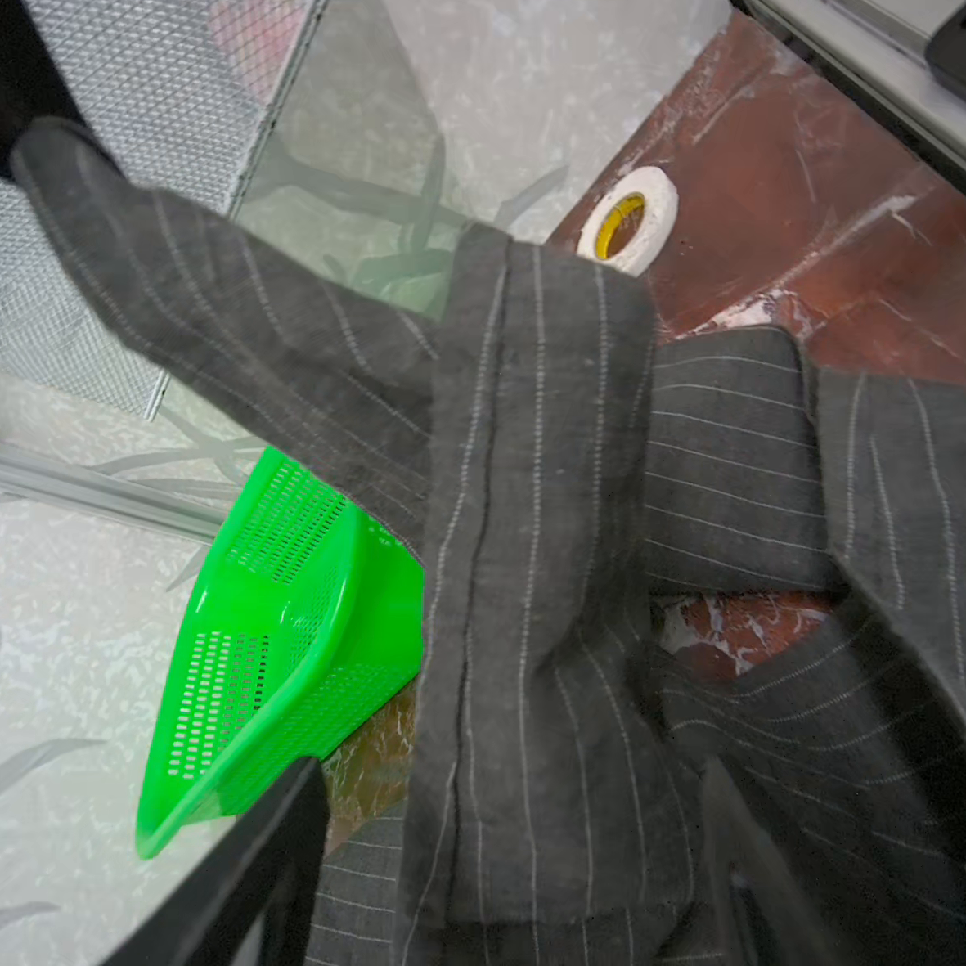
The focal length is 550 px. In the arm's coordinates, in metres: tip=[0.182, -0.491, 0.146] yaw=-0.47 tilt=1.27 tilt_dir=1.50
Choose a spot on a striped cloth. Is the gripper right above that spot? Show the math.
Striped cloth: pixel (702, 452)
Going straight down, the gripper lands at: (571, 797)
Offset right in the picture ≈ -0.002 m
Offset up in the picture ≈ 0.114 m
Picture right, in the arm's axes = (cos(yaw), sin(yaw)) = (cos(-0.47), sin(-0.47)) = (0.892, -0.453)
Picture up, in the arm's axes = (-sin(yaw), cos(yaw)) = (0.453, 0.892)
Move = offset right · picture right + offset up · picture up = -0.002 · (0.892, -0.453) + 0.114 · (0.453, 0.892) = (0.050, 0.103) m
New position = tip + move = (0.182, -0.491) + (0.050, 0.103) = (0.232, -0.388) m
Distance to move = √(0.050² + 0.103²) = 0.114 m
Lined up (within 0.02 m)? 0.114 ≥ 0.02, so no
